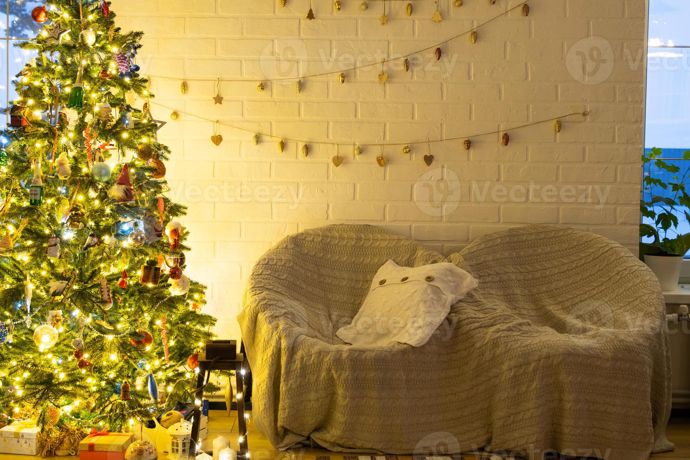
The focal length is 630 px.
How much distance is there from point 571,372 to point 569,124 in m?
1.24

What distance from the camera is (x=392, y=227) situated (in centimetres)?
291

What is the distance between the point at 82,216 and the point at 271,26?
4.10 feet

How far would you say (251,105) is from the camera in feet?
9.32

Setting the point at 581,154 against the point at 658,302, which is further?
the point at 581,154

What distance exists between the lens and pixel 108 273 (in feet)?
7.38

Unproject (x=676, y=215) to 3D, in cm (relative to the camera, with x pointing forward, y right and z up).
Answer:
(319, 165, 7)

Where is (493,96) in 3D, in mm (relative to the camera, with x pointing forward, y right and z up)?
(2874, 677, 612)

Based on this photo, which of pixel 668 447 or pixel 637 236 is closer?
pixel 668 447

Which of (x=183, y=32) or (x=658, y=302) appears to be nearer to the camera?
(x=658, y=302)

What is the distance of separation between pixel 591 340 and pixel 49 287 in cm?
187

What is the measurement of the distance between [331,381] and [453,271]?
2.19 ft

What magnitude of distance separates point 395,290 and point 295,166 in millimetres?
794

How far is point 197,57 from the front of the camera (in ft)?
9.24

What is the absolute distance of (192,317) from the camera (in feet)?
7.99

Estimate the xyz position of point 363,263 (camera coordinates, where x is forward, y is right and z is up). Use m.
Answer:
(2.72, 0.08, -0.14)

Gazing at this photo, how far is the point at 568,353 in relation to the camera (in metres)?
2.15

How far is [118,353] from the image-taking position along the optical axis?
225cm

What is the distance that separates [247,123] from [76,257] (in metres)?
1.01

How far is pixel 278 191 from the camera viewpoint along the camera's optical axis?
113 inches

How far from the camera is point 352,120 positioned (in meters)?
2.86
